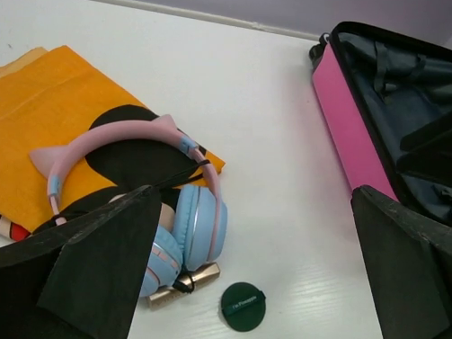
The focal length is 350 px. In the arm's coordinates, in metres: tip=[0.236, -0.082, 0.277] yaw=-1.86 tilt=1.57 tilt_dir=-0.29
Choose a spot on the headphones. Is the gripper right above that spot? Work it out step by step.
Headphones: pixel (193, 244)
Going straight down, the gripper lands at: (160, 328)
Error right in the image ≈ 0.011 m
Error up in the image ≈ 0.063 m
Image right, in the arm's axes = (cos(yaw), sin(yaw)) = (cos(-1.86), sin(-1.86)) = (-0.285, -0.958)
Image up, in the arm's axes = (-sin(yaw), cos(yaw)) = (0.958, -0.285)
Move = error right × image right + error up × image up = 0.011 × (-0.285, -0.958) + 0.063 × (0.958, -0.285) = (0.057, -0.028) m
New position = tip + move = (0.236, -0.082) + (0.057, -0.028) = (0.293, -0.110) m
Length of the move = √(0.057² + (-0.028)²) = 0.064 m
Lined up (within 0.02 m)? 0.064 ≥ 0.02, so no
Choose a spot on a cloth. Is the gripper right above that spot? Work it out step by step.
Cloth: pixel (44, 99)
Going straight down, the gripper lands at: (160, 328)
Error right in the image ≈ -0.188 m
Error up in the image ≈ 0.235 m
Image right, in the arm's axes = (cos(yaw), sin(yaw)) = (cos(-1.86), sin(-1.86)) = (-0.285, -0.958)
Image up, in the arm's axes = (-sin(yaw), cos(yaw)) = (0.958, -0.285)
Move = error right × image right + error up × image up = -0.188 × (-0.285, -0.958) + 0.235 × (0.958, -0.285) = (0.279, 0.113) m
New position = tip + move = (0.236, -0.082) + (0.279, 0.113) = (0.515, 0.031) m
Length of the move = √(0.279² + 0.113²) = 0.301 m
Lined up (within 0.02 m)? 0.301 ≥ 0.02, so no
